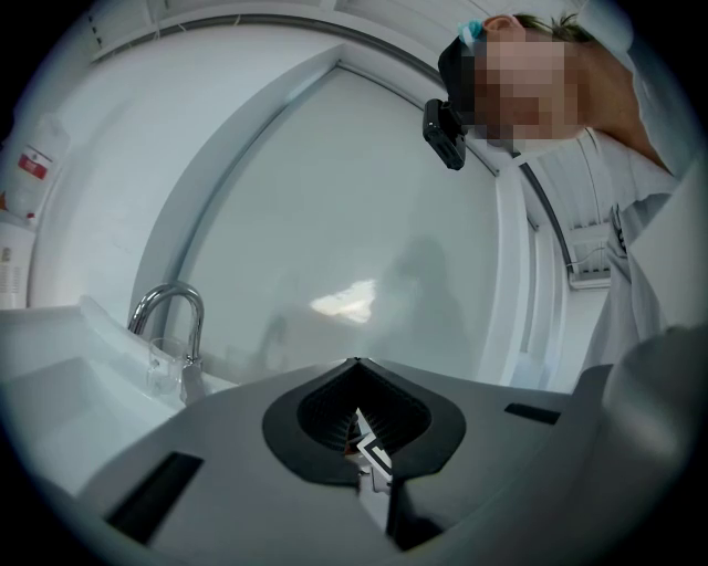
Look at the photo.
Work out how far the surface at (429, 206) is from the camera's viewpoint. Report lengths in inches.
about 29.8 inches
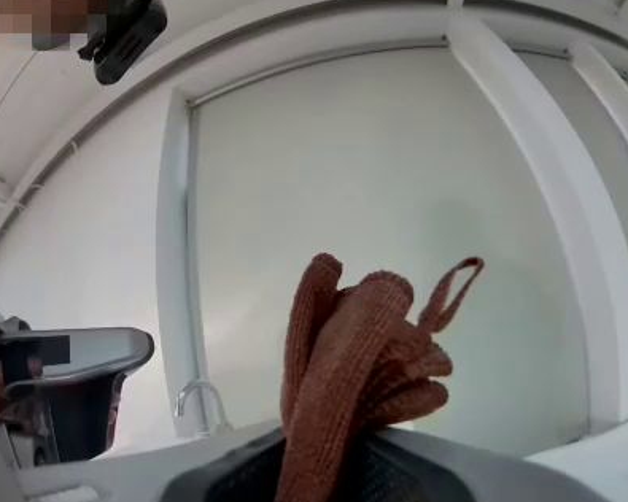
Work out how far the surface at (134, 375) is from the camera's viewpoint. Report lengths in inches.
about 28.2 inches
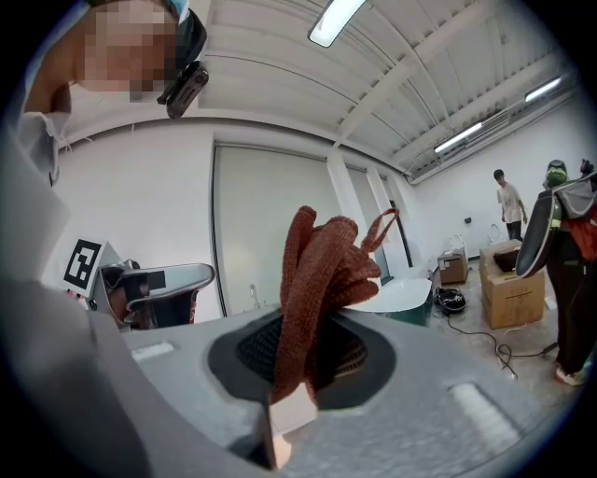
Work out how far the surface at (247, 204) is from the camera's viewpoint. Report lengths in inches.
about 52.4 inches
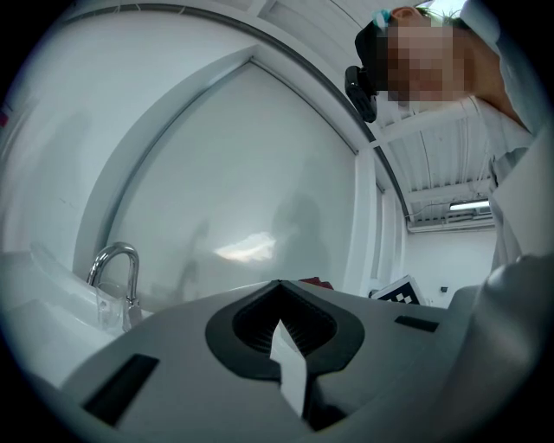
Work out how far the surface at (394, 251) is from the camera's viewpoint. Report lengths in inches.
about 62.2 inches
